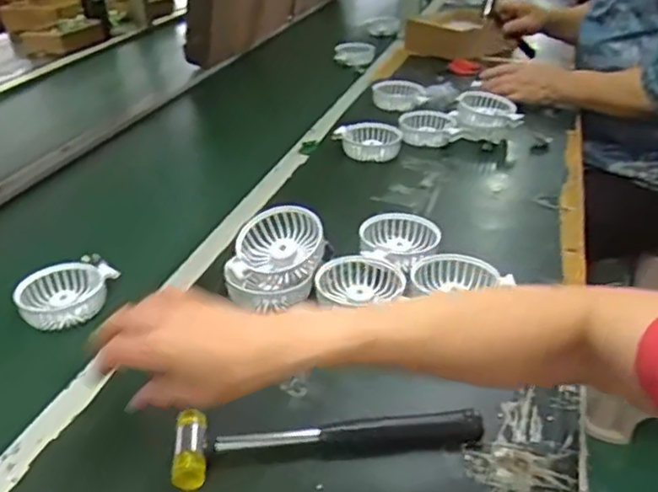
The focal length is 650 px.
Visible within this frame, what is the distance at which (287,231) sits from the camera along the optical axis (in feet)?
2.304

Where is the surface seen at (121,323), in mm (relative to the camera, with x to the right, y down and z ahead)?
(-145, 54, 455)

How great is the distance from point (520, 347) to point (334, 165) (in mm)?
614

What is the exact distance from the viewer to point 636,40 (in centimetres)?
117.2

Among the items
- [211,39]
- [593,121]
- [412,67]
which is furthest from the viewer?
[412,67]

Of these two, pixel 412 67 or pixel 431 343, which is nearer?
pixel 431 343

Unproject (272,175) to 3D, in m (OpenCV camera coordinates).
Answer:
(-0.083, -0.104, 0.971)

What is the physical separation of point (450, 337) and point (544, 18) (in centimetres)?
141.6

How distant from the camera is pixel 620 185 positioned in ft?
3.986

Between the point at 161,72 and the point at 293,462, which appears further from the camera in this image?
the point at 161,72

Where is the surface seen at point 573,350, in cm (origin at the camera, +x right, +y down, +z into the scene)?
(15.6, 6.7, 41.8)

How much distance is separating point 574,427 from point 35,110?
5.625 ft

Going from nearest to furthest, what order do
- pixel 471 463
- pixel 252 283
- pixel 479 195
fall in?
pixel 471 463 → pixel 252 283 → pixel 479 195

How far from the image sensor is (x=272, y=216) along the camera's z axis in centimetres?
70.2

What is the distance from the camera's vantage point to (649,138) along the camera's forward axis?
3.797 ft

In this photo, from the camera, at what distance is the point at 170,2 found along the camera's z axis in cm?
218.9

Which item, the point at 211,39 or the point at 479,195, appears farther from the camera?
the point at 211,39

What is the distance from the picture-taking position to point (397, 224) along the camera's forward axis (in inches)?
31.98

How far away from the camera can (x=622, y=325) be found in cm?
40.5

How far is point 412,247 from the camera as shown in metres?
0.766

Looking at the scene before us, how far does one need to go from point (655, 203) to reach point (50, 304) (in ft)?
3.382

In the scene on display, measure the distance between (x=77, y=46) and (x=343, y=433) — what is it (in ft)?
5.072

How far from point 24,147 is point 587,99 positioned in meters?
1.488
